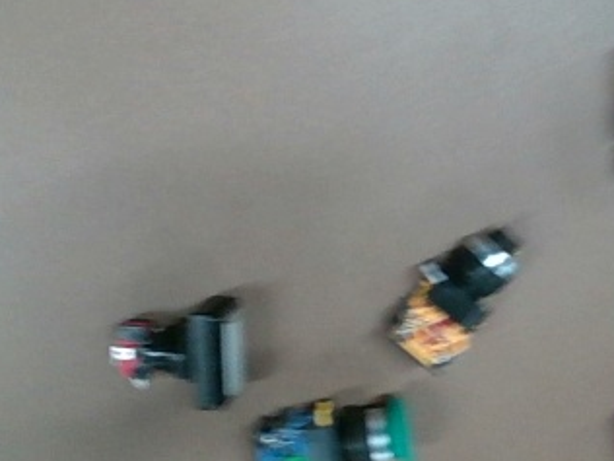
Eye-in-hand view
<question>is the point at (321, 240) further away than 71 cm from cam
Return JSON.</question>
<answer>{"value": false}</answer>
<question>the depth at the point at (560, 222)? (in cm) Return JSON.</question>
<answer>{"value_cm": 38.2}</answer>
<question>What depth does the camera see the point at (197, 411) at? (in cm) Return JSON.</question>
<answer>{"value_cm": 40.6}</answer>
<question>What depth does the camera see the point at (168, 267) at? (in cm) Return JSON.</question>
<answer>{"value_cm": 39.1}</answer>
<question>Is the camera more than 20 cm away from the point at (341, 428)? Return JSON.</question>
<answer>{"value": true}</answer>
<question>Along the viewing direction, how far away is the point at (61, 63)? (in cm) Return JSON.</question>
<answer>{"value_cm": 37.3}</answer>
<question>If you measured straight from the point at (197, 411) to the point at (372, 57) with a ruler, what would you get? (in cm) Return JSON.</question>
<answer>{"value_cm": 20.6}</answer>
